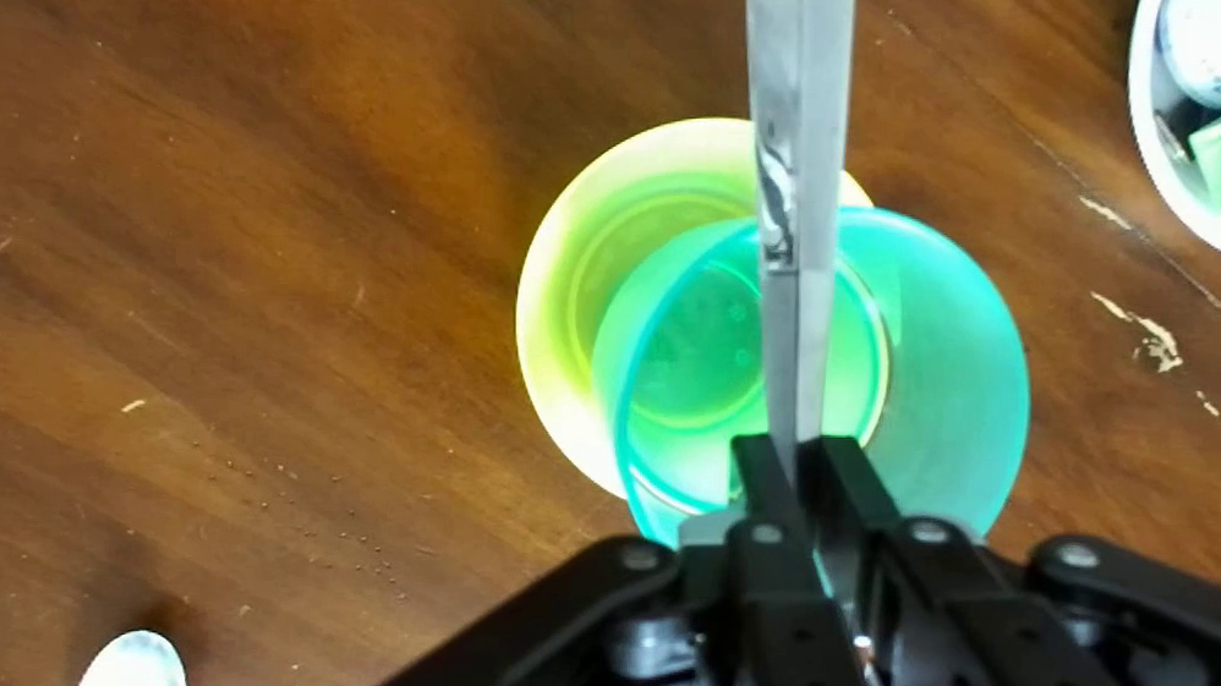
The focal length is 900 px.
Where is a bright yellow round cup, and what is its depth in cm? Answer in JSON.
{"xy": [671, 185], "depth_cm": 27.7}
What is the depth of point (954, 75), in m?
0.320
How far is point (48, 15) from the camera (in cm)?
27.1
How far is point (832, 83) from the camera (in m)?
0.149
